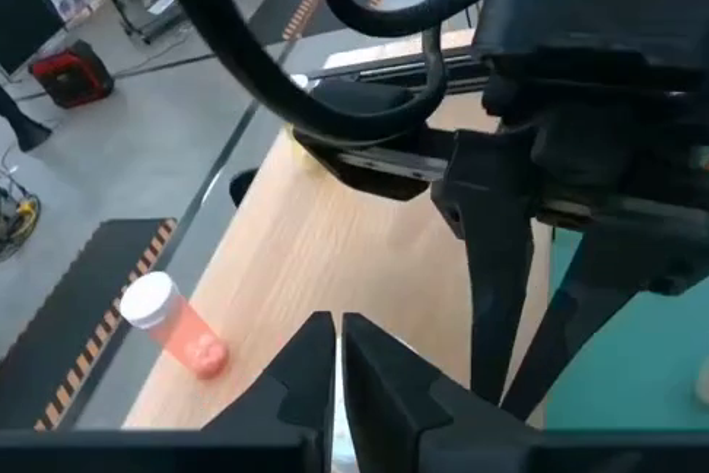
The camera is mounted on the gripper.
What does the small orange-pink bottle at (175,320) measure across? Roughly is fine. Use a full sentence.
In reality, the small orange-pink bottle at (175,320) is 2cm wide.
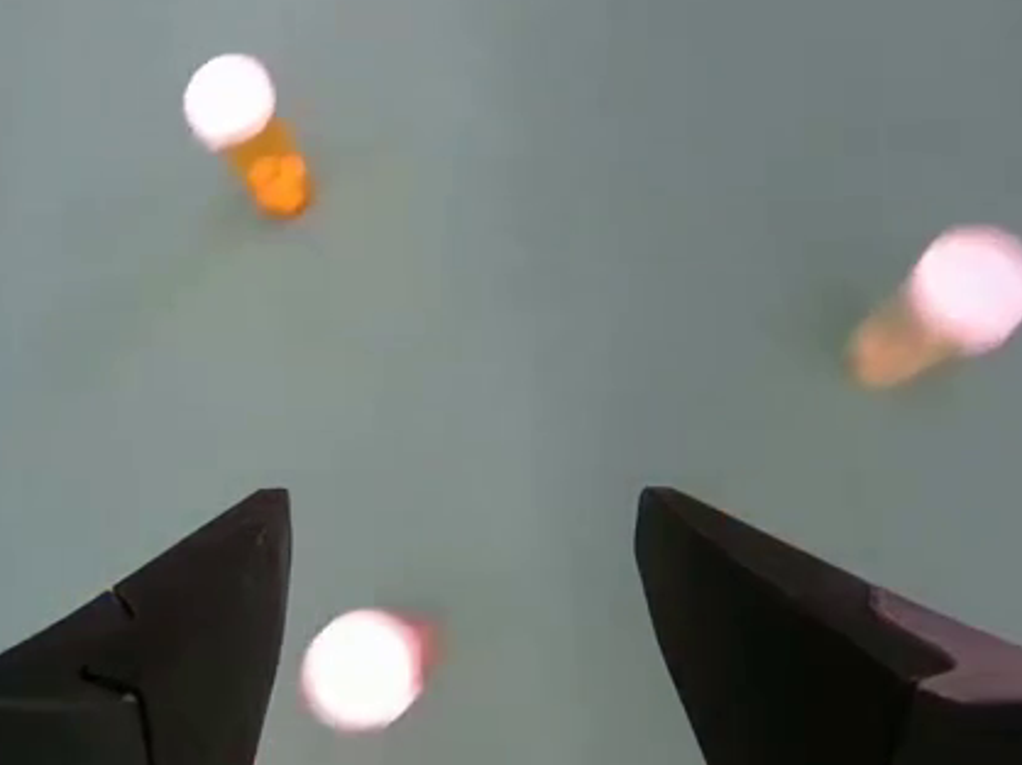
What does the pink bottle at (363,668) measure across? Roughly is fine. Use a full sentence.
In reality, the pink bottle at (363,668) is 3cm wide.
